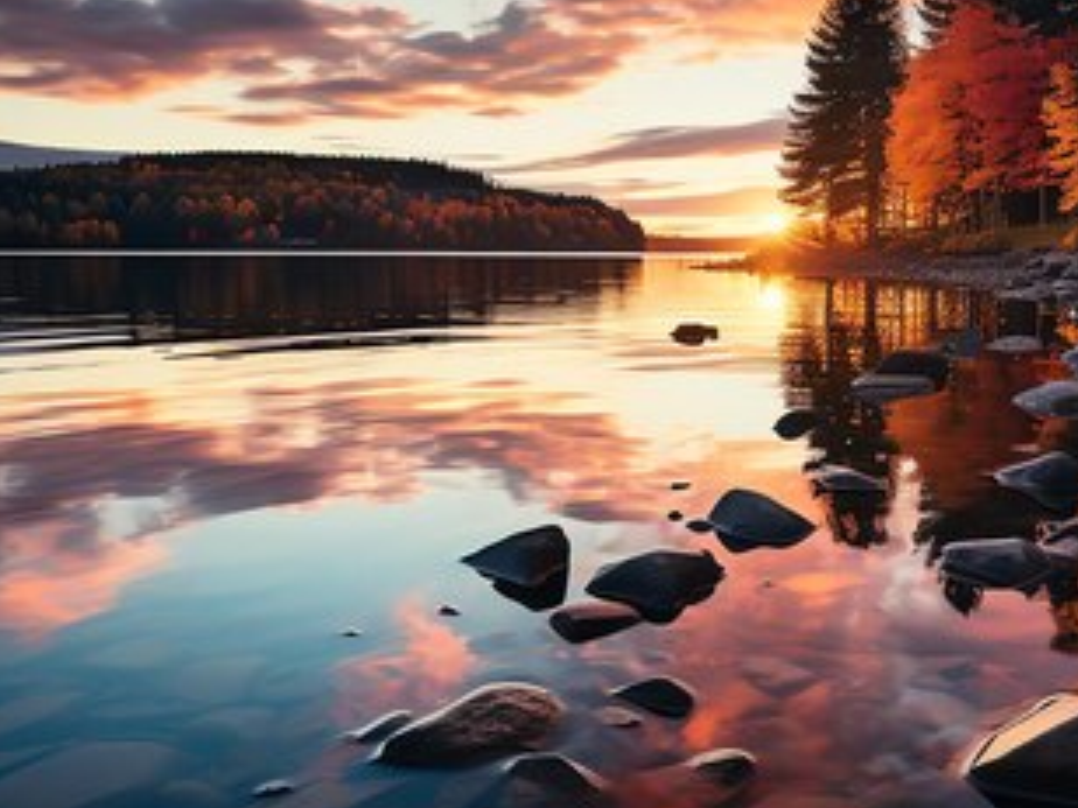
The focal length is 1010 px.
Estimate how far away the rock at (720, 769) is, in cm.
330.1
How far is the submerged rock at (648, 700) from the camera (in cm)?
382.9
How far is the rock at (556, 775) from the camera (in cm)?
324.6
